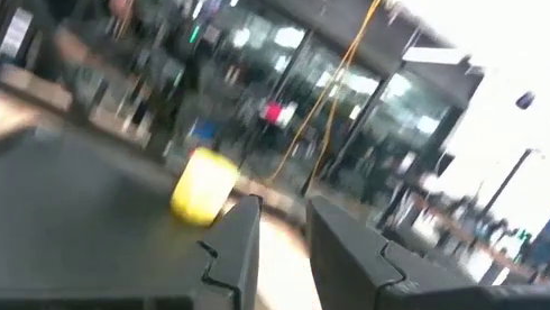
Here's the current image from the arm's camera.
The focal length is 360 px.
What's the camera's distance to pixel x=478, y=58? 4.05 m
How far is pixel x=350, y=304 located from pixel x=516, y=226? 3.67 m
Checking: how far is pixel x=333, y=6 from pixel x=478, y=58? 1.67 m
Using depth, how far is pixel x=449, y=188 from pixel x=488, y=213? 0.51 m
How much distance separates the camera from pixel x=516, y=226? 3.12 m
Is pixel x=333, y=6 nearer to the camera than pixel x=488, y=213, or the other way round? Pixel x=488, y=213
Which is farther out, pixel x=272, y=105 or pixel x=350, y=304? Pixel x=272, y=105
